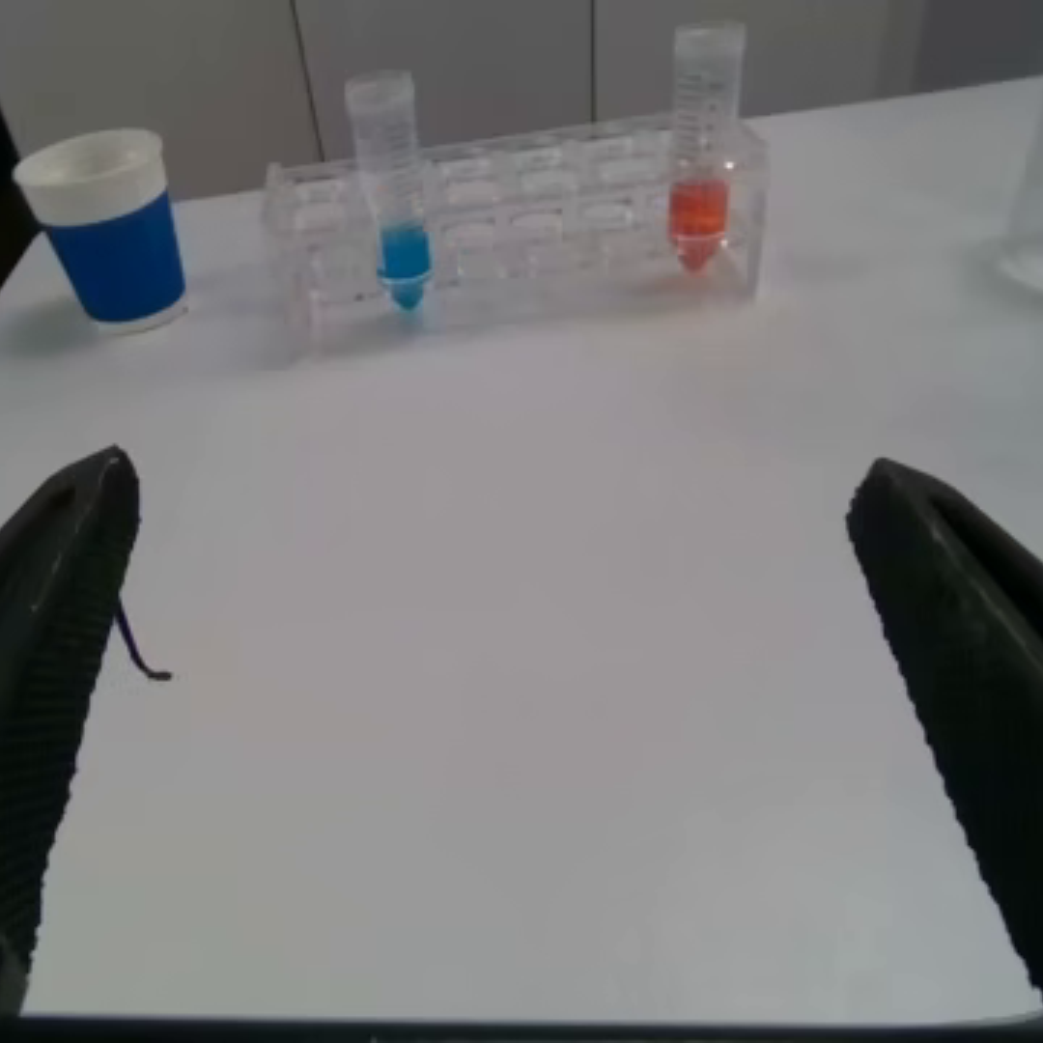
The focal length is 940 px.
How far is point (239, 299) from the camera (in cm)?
54.1
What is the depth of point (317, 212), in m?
0.470
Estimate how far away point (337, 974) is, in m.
0.246
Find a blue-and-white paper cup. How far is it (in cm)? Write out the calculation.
Position in the image: (91, 183)
Edge pixels: (84, 137), (117, 332)
Size in pixels = sqrt((117 - 84)^2 + (332 - 137)^2) = 198 px
True size: about 10.5 cm
Distance = focal length * true size / size in pixels = 940 * 10.5 / 198 = 49.8 cm
